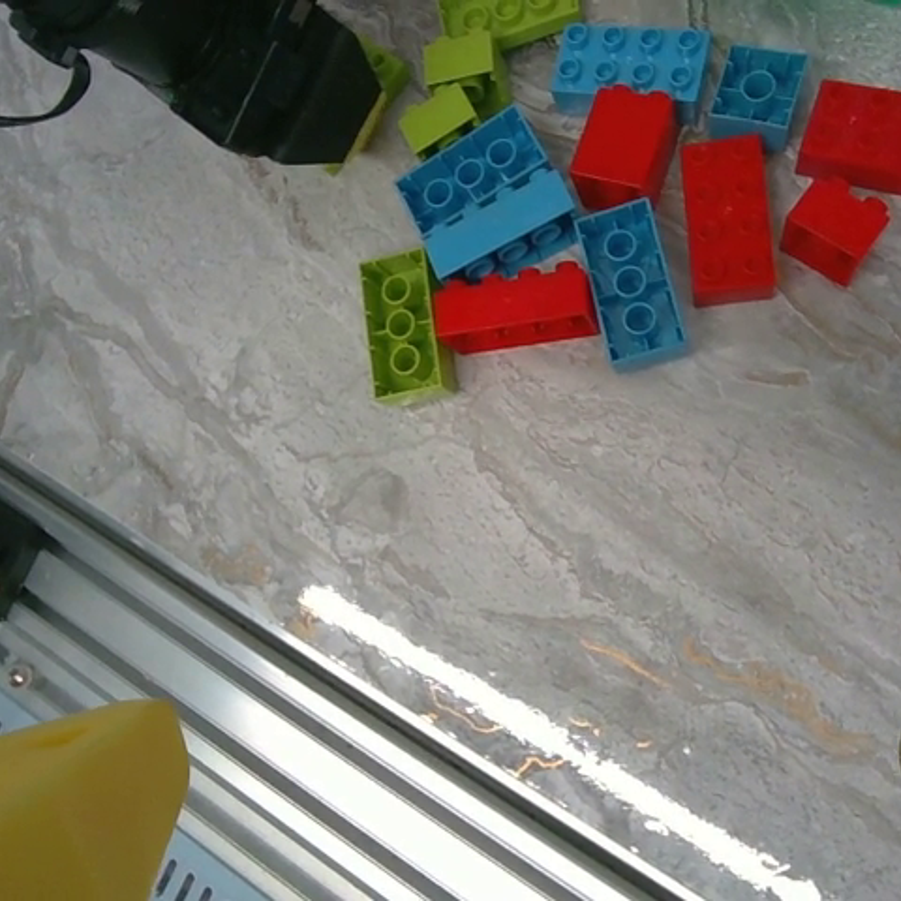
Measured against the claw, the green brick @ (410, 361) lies left.
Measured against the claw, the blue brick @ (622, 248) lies right.
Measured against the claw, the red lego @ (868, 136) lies right.
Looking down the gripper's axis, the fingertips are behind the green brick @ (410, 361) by 239 mm.
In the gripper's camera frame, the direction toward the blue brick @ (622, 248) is up.
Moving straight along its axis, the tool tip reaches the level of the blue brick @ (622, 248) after 242 mm.
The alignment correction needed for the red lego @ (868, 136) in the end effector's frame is 129 mm right and 62 mm up.
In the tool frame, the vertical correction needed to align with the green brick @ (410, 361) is 30 mm down.
